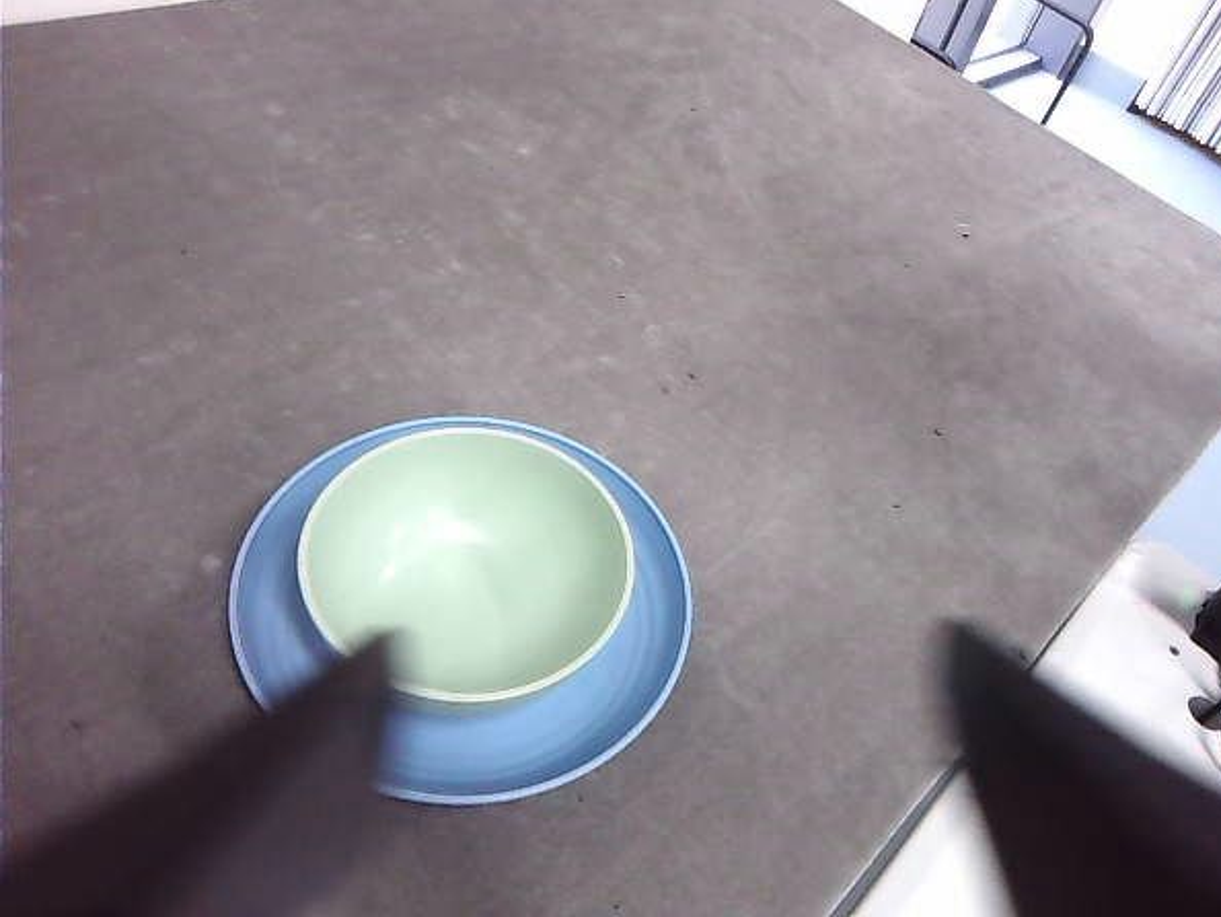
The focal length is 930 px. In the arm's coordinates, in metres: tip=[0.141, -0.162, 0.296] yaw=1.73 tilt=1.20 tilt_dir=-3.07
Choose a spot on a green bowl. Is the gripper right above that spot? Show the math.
Green bowl: at (473, 541)
Going straight down, the gripper lands: below the picture
Error right in the picture ≈ -0.045 m
Error up in the picture ≈ 0.226 m
Picture right, in the arm's axes = (cos(yaw), sin(yaw)) = (cos(1.73), sin(1.73)) = (-0.159, 0.987)
Picture up, in the arm's axes = (-sin(yaw), cos(yaw)) = (-0.987, -0.159)
Move = error right * picture right + error up * picture up = -0.045 * (-0.159, 0.987) + 0.226 * (-0.987, -0.159) = (-0.216, -0.080) m
Goal = tip + move = (0.141, -0.162) + (-0.216, -0.080) = (-0.075, -0.242) m
Length of the move = sqrt((-0.216)^2 + (-0.080)^2) = 0.230 m
Lined up (within 0.02 m)? 0.230 >= 0.02, so no
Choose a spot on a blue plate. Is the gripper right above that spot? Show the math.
Blue plate: at (527, 747)
Going straight down, the gripper lands: below the picture
Error right in the picture ≈ -0.007 m
Error up in the picture ≈ 0.126 m
Picture right, in the arm's axes = (cos(yaw), sin(yaw)) = (cos(1.73), sin(1.73)) = (-0.159, 0.987)
Picture up, in the arm's axes = (-sin(yaw), cos(yaw)) = (-0.987, -0.159)
Move = error right * picture right + error up * picture up = -0.007 * (-0.159, 0.987) + 0.126 * (-0.987, -0.159) = (-0.123, -0.027) m
Goal = tip + move = (0.141, -0.162) + (-0.123, -0.027) = (0.018, -0.189) m
Length of the move = sqrt((-0.123)^2 + (-0.027)^2) = 0.126 m
Lined up (within 0.02 m)? 0.126 >= 0.02, so no
